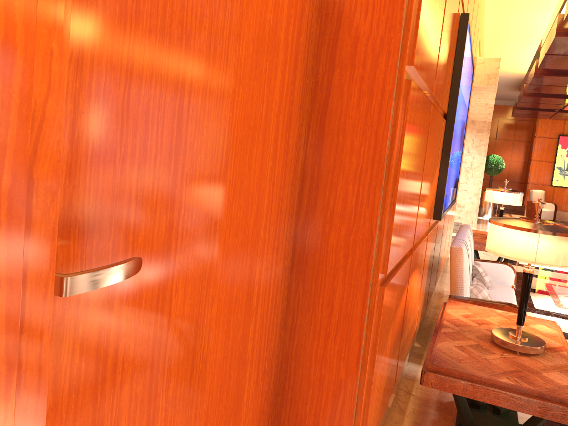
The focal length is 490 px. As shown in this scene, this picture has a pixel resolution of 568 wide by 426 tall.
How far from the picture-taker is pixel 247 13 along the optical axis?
4.48ft

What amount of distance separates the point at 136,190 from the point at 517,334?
2.37m

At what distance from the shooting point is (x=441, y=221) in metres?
4.52

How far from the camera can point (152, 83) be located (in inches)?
40.6

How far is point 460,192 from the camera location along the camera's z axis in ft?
43.8

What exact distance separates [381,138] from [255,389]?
3.39ft

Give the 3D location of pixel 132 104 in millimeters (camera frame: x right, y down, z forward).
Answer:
(-303, -178, 981)

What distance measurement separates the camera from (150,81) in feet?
3.36

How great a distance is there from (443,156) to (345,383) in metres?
2.07

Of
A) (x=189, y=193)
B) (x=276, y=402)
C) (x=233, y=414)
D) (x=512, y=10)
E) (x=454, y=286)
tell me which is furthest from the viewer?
(x=512, y=10)

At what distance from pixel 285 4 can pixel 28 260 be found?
140cm

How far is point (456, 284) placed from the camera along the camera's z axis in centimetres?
368

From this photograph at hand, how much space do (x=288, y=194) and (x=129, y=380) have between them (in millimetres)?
929

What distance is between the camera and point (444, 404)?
3169 millimetres

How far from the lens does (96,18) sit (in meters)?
0.87

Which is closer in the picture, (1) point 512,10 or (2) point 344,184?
(2) point 344,184

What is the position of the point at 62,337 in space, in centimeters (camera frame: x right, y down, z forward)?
(-40, 26, 89)

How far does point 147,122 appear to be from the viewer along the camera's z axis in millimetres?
1032

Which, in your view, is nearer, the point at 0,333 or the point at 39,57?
the point at 0,333

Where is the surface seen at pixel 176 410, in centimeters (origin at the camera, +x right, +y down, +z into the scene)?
(-28, 58, 130)

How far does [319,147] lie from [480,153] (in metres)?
12.3

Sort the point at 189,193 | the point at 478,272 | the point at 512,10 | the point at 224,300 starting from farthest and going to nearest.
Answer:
the point at 512,10
the point at 478,272
the point at 224,300
the point at 189,193

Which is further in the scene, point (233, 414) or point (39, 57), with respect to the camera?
point (233, 414)
